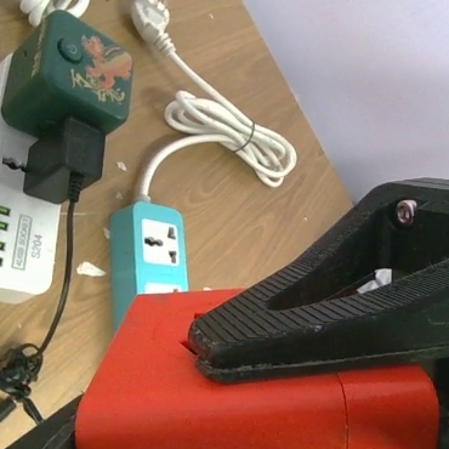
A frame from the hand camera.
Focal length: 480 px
### Which way, and how far, should the hand shift sideways to be centered on the black plug @ <67, 162>? Tell me briefly.
Best guess: 10.8 cm left.

### The gripper should point straight at the green cube adapter @ <67, 70>. How far must it move in each in-plane direction? Answer in a sentence.
Slide 10.8 cm left and 4.9 cm up.

### how far the red plug @ <237, 441> from gripper fingers
Tell me briefly.
Close to 2.1 cm.

### Determine if the end effector, advanced 8 cm along its pointing direction, would still be short of the black plug @ <67, 162>.
yes

